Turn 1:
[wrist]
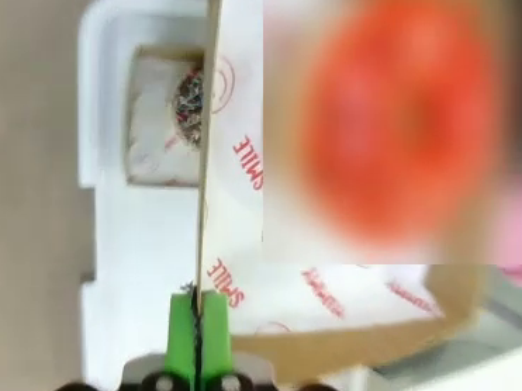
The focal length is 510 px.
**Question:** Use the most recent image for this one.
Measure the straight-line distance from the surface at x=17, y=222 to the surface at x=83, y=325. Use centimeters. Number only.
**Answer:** 12.4

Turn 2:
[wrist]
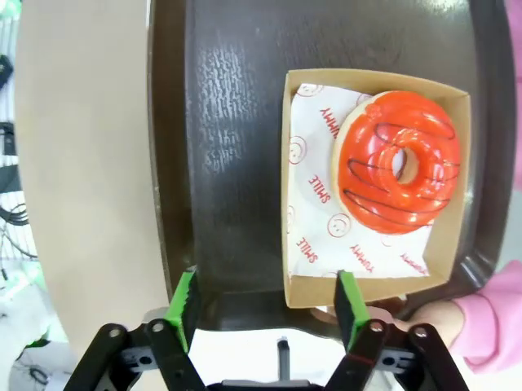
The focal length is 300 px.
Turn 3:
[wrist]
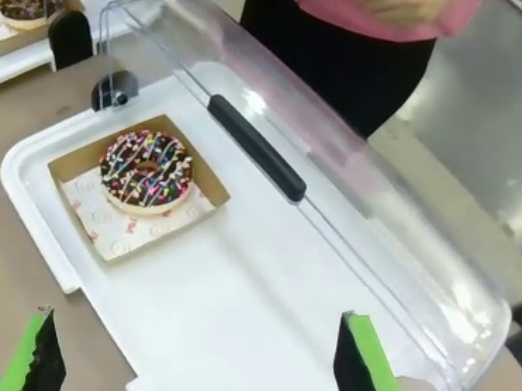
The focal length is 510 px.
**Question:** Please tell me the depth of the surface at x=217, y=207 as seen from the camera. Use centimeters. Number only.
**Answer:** 50.9

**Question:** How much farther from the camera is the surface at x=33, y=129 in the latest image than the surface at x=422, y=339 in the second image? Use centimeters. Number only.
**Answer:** 44.4

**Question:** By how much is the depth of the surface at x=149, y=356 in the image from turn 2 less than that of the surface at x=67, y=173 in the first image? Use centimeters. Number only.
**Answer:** 36.0

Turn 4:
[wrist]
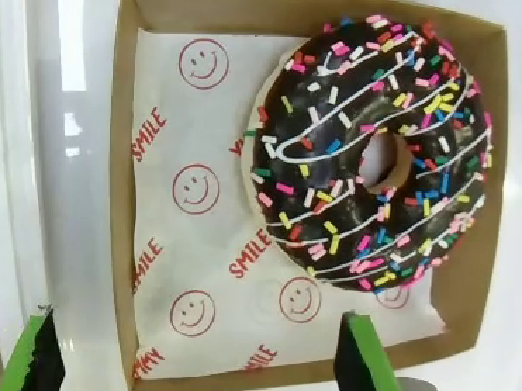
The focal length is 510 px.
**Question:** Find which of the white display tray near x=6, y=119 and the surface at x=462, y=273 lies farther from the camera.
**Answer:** surface at x=462, y=273

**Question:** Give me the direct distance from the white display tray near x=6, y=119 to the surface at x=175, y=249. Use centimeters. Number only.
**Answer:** 7.4

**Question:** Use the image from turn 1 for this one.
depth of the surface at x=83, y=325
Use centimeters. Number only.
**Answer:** 48.4

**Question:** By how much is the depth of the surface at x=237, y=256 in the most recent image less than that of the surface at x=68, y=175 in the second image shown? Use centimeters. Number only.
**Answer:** 18.7

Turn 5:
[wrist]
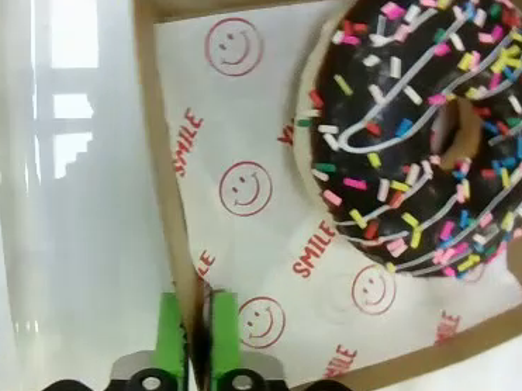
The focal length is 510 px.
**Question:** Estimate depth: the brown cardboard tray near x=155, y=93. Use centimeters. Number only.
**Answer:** 13.9

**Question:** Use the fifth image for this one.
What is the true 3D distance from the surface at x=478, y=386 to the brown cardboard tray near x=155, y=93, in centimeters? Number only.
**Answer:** 19.2

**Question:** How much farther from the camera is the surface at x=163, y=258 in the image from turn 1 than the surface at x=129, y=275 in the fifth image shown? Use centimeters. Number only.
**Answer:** 36.7

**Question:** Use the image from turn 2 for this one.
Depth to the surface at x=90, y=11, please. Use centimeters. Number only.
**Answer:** 31.5

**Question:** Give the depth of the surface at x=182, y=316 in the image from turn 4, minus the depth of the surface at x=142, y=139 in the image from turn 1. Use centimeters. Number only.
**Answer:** -29.5

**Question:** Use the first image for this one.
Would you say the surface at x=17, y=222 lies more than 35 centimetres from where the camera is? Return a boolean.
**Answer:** True

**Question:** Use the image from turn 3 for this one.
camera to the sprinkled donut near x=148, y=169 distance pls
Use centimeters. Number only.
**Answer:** 50.0

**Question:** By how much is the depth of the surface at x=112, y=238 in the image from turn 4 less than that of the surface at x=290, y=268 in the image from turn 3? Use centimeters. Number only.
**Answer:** 34.7

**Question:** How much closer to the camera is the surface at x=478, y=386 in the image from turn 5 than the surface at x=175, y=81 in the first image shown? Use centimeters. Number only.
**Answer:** 26.5

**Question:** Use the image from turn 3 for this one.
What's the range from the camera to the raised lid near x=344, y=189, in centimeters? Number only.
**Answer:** 33.6

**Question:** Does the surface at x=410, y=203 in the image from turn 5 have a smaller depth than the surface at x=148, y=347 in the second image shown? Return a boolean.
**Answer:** False

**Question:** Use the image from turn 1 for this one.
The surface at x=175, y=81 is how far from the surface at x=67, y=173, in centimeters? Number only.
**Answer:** 13.9

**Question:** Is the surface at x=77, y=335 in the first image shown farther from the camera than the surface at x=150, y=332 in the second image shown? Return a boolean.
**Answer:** True

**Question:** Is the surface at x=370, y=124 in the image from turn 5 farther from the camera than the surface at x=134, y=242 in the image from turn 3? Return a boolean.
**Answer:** False

